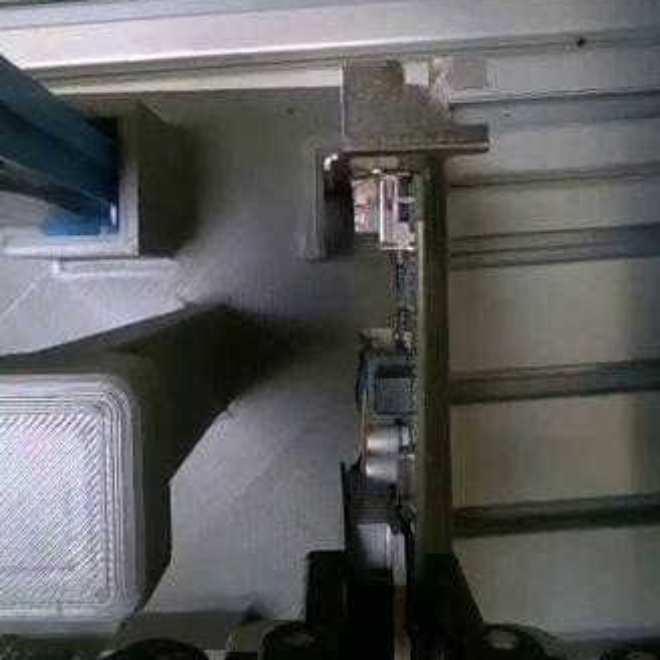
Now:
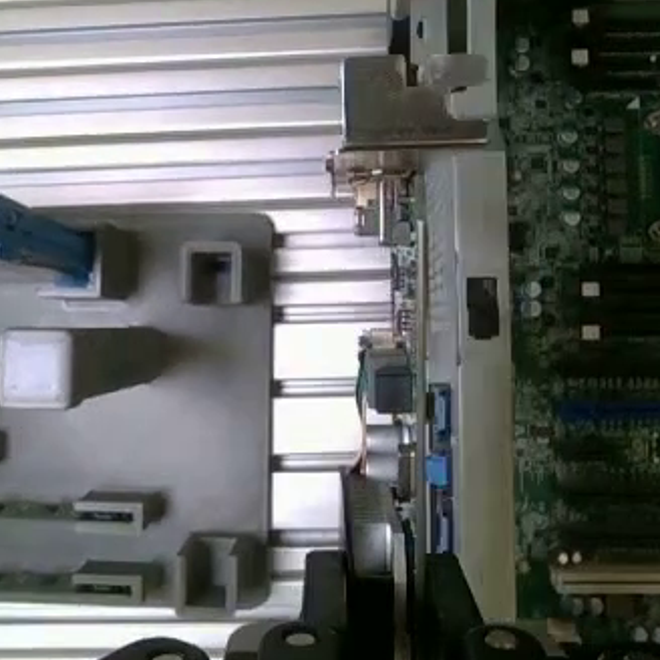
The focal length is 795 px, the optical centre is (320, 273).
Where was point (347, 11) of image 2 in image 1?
out of view
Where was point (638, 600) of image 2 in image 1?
out of view
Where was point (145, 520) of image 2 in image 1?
out of view
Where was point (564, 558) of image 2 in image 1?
out of view
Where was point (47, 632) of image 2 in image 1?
out of view
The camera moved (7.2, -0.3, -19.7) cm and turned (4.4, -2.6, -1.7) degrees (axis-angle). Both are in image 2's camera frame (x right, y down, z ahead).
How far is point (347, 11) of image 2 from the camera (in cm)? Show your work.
Match in image 1: out of view, so can't triangulate
Estimated depth ≈ 42.7 cm
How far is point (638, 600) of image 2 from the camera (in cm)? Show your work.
Match in image 1: out of view, so can't triangulate
Estimated depth ≈ 38.5 cm
